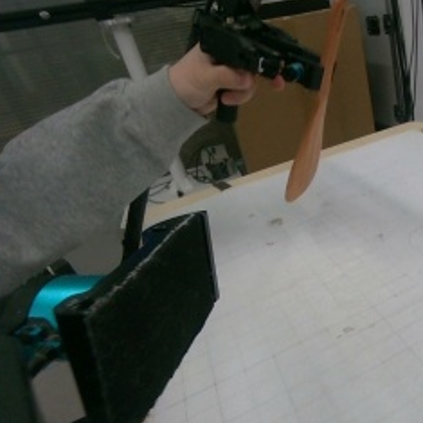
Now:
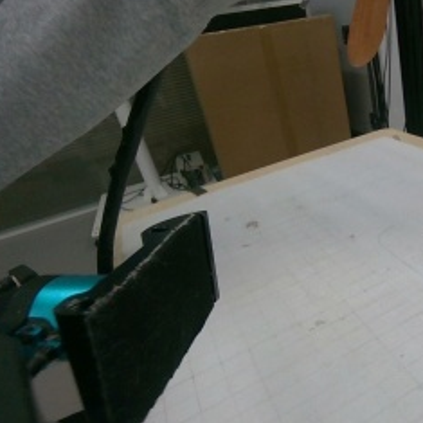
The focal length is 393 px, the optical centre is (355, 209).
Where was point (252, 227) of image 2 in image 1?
[276, 225]
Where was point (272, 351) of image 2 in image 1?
[298, 359]
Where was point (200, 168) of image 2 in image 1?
[225, 161]
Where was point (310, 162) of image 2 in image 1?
[335, 157]
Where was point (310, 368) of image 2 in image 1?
[338, 379]
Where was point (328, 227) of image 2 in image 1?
[355, 225]
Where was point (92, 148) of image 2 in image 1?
hidden
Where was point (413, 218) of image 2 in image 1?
out of view
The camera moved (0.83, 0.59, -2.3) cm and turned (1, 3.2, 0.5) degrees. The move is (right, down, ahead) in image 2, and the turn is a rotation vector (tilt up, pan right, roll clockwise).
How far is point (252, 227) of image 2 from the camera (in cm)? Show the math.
In image 1: (276, 225)
Lens distortion: small
Corrected for the turn = (276, 225) rotated by (-1, -3.2, -0.5) degrees = (253, 233)
Parallax in y = 233 - 227 = 6 px, too small to triangulate
Depth by eye ≈ 54.1 cm
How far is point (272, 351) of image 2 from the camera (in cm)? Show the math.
In image 1: (298, 359)
Lens distortion: small
Corrected for the turn = (298, 359) rotated by (-1, -3.2, -0.5) degrees = (276, 369)
Parallax in y = 369 - 351 = 18 px
Pixels from centre = 369 - 209 = 160 px
Depth = (focal length × move down - pixels from centre × move ahead) / parallax = (393 × 0.59 - 160 × (-2.3)) / 18 = (231.87 - (-368)) / 18 = 599.87 / 18 = 33.3 cm
